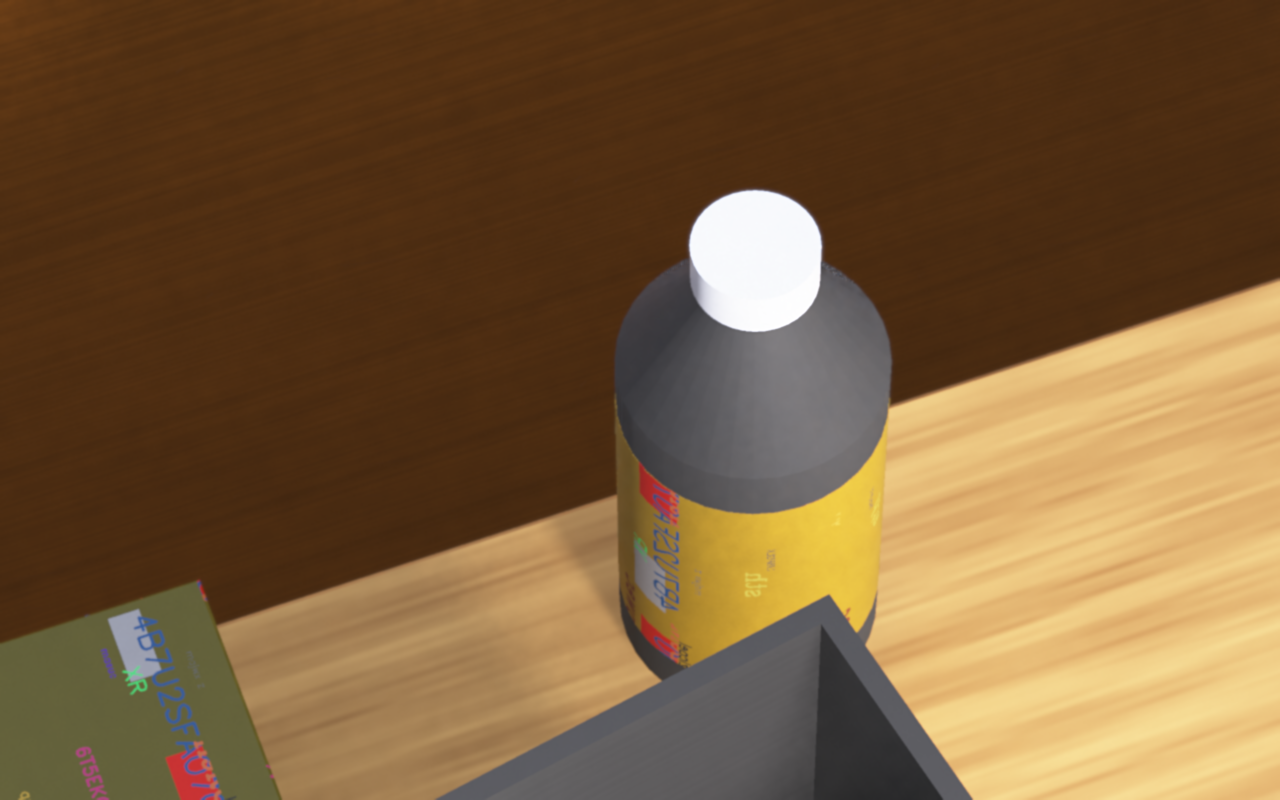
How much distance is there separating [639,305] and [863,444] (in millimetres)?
63

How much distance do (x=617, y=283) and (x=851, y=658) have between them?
2.610 ft

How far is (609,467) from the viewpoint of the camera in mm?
2041

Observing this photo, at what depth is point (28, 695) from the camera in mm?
1320

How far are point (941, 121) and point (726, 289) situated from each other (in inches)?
26.45

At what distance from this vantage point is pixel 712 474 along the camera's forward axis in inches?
51.11

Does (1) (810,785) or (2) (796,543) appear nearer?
(1) (810,785)

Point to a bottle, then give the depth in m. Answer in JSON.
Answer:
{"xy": [747, 437], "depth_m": 1.292}

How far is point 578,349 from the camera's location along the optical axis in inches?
77.36

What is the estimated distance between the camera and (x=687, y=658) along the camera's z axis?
1379mm

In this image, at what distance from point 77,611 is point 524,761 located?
0.868 meters

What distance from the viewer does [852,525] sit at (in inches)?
52.60

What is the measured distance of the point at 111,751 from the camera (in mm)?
1312

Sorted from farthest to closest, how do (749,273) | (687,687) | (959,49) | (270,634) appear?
(959,49) → (270,634) → (749,273) → (687,687)

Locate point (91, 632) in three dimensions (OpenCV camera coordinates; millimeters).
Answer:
(-132, 56, 1329)

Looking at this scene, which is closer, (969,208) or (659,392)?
(659,392)

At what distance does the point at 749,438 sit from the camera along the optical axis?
4.239ft

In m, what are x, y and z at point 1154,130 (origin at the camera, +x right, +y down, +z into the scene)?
(0.184, -0.097, 1.986)
